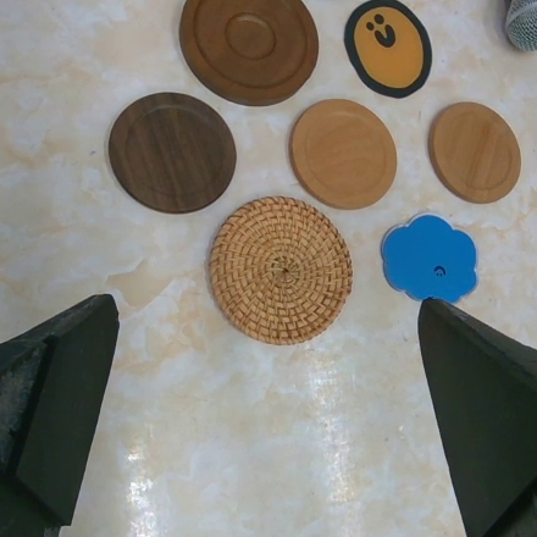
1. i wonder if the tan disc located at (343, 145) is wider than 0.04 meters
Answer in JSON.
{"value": true}
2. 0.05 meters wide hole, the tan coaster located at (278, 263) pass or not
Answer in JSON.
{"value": false}
